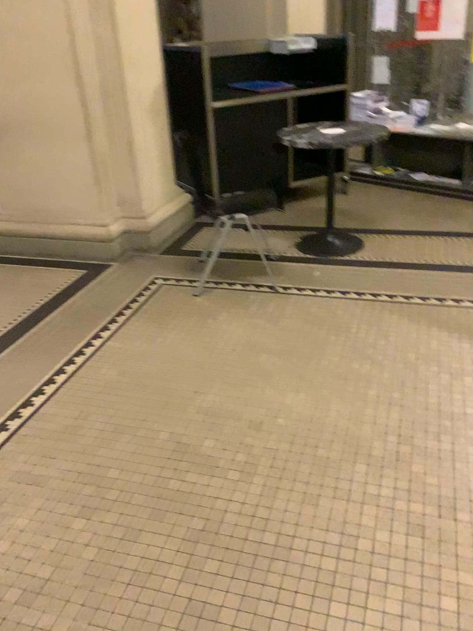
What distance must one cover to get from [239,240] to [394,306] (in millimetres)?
1332

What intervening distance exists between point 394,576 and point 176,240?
9.49ft

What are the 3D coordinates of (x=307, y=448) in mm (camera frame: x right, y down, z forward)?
(251, 467, 2053)

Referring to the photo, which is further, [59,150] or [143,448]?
[59,150]

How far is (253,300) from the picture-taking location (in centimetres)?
314

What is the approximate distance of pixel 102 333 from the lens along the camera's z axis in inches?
113

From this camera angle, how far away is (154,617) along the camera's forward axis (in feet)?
4.90

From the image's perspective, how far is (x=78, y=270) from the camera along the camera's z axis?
367cm

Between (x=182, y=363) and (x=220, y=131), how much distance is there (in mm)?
2040

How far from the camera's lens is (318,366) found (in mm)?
2522

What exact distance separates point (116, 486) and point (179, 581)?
0.44m

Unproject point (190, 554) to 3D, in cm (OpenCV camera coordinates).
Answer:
(-13, 68, 165)

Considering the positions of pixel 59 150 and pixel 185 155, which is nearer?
pixel 59 150

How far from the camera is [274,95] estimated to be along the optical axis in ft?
13.8

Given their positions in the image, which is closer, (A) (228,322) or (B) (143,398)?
(B) (143,398)

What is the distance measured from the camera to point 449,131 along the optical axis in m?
4.64

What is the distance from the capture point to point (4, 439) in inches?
85.1

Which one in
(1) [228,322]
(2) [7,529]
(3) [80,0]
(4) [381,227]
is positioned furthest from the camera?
(4) [381,227]

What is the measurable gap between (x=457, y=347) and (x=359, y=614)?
1.44 m

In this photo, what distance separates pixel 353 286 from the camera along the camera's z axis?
10.5ft

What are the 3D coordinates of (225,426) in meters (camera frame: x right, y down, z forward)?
(-0.04, 0.42, 2.19)

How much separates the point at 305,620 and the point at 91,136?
117 inches

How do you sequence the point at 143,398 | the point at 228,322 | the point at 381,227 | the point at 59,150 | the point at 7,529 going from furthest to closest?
the point at 381,227
the point at 59,150
the point at 228,322
the point at 143,398
the point at 7,529
